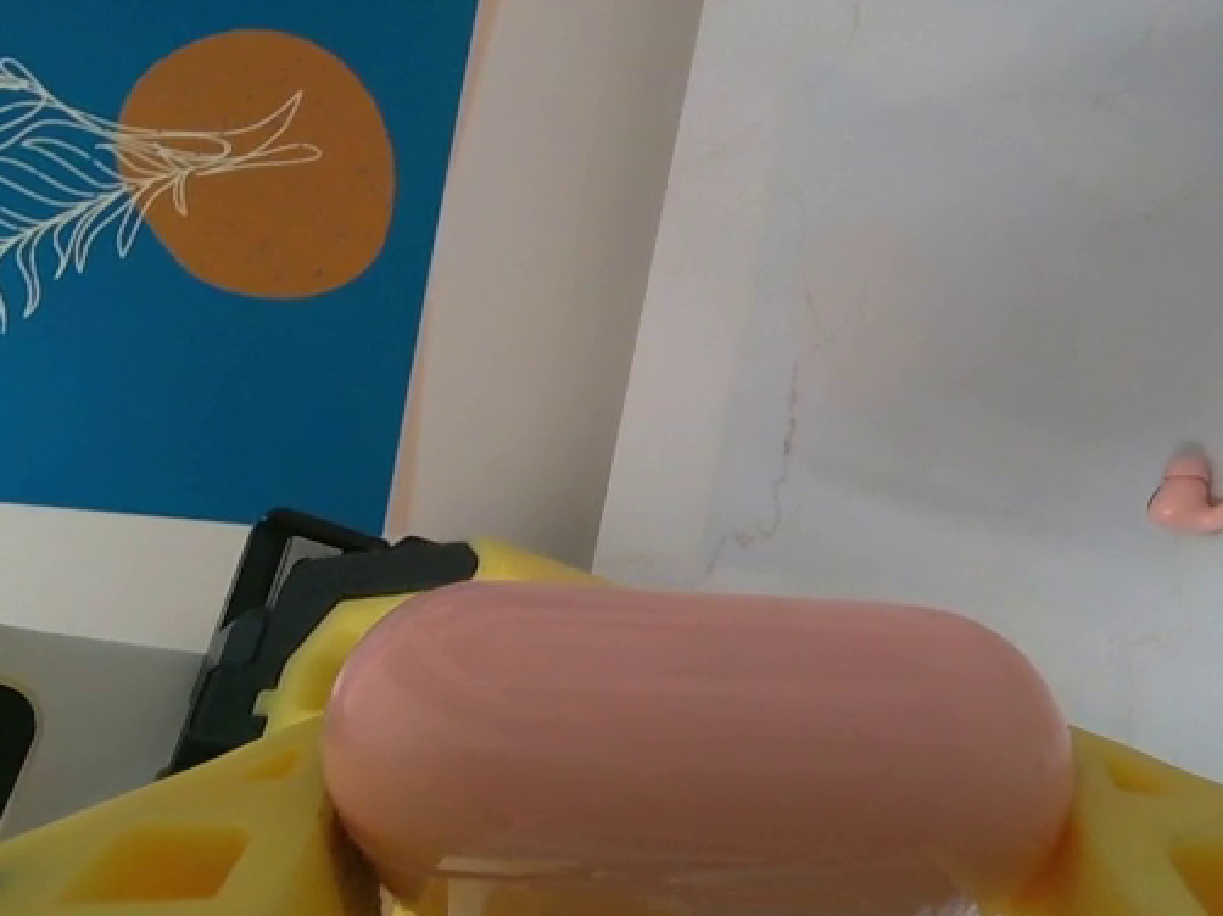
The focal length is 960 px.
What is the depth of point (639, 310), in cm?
70.9
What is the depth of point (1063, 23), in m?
0.351
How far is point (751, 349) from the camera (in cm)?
50.9
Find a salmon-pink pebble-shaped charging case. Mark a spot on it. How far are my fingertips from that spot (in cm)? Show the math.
Where the fingertips would meet: at (705, 780), depth: about 9.4 cm
Salmon-pink pebble-shaped charging case: at (585, 773), depth: about 6.7 cm
Ahead = object depth - fingertip depth = 6.7 - 9.4 = -2.7 cm
Right of the fingertips: about -0.9 cm
Down from the fingertips: about -1.0 cm
Distance = sqrt(ahead^2 + right^2 + down^2) = sqrt((-2.7)^2 + (-0.9)^2 + (-1.0)^2) = 3.0 cm
